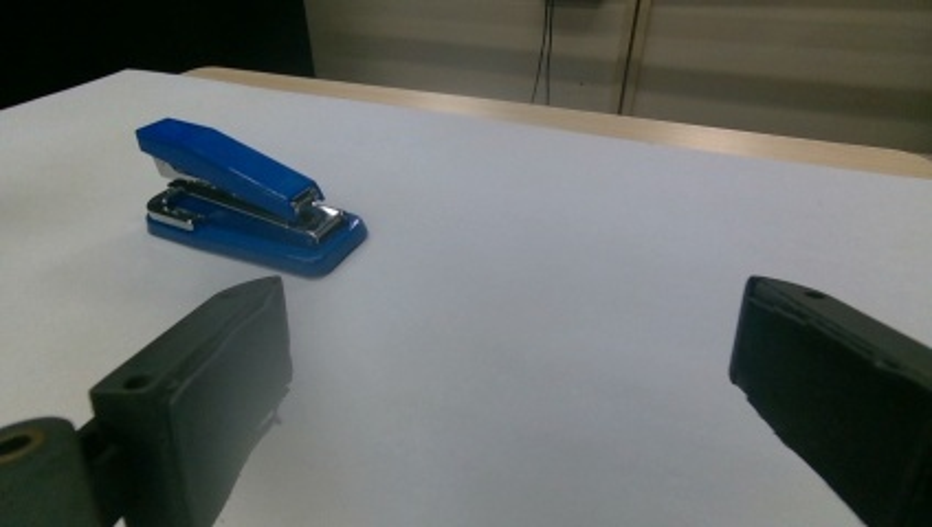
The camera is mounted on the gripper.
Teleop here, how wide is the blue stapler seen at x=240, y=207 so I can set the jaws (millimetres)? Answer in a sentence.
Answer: The breadth of the blue stapler seen at x=240, y=207 is about 57 millimetres.
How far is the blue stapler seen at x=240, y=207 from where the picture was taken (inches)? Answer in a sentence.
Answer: From where the picture was taken, the blue stapler seen at x=240, y=207 is about 10.2 inches away.
